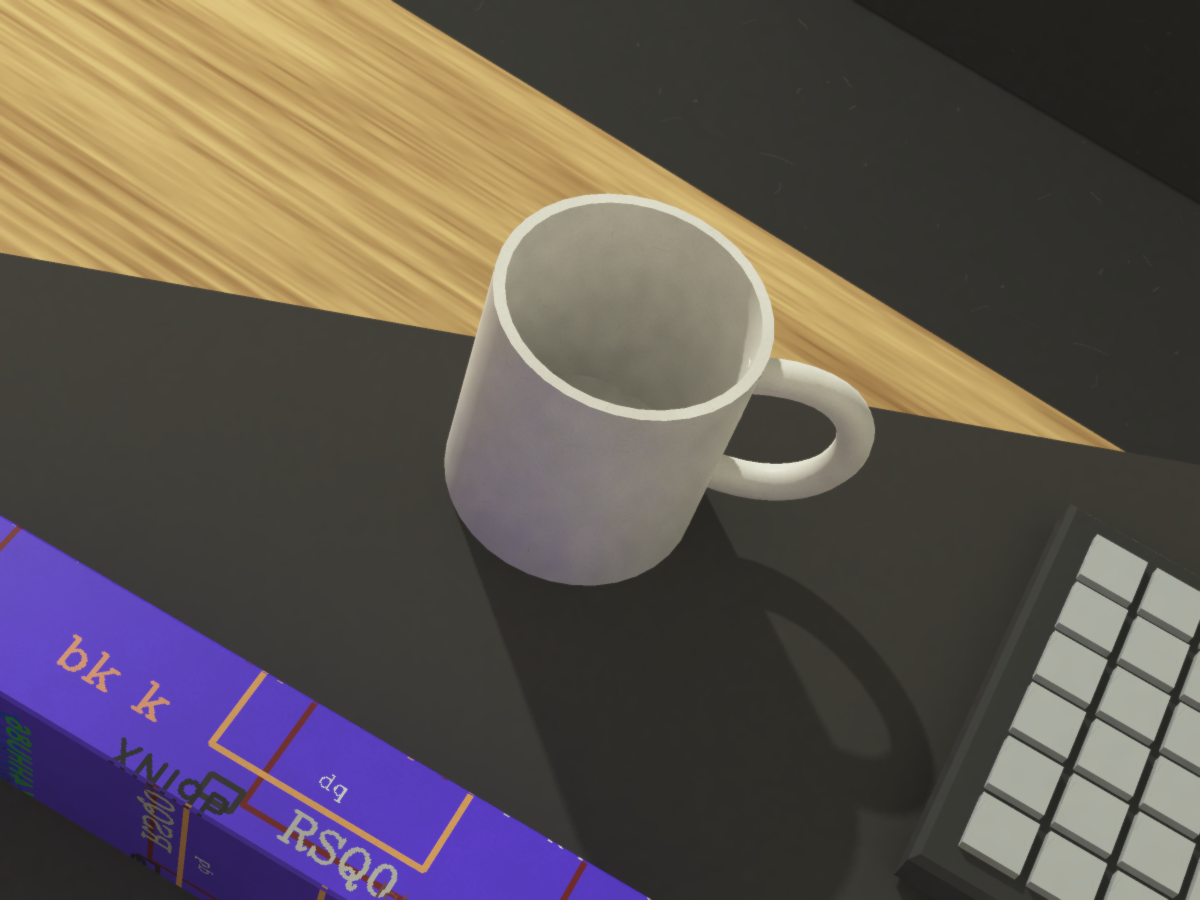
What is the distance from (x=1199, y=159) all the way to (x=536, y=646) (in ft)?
4.566

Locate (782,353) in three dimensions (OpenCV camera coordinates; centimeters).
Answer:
(5.5, -2.9, 56.4)

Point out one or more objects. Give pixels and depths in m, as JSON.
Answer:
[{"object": "mug", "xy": [635, 344], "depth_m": 0.521}]

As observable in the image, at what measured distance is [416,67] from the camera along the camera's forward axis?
1.965ft

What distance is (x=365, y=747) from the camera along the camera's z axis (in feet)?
1.347

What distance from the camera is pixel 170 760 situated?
1.308 ft

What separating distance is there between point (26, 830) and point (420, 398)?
161mm

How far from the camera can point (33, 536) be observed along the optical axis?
422 mm

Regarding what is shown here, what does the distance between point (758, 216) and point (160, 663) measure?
4.097 ft

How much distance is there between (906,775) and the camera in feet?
1.606

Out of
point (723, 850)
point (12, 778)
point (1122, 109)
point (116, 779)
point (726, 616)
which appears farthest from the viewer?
point (1122, 109)

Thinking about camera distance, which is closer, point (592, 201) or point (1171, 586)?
point (592, 201)

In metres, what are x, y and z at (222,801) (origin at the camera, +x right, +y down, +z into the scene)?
(-0.080, 0.075, 0.396)

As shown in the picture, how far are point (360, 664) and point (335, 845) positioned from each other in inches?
3.23

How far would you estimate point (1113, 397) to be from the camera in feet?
5.194

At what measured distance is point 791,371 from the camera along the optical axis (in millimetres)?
469

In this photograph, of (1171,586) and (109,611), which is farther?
(1171,586)

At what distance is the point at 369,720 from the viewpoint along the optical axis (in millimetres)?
464
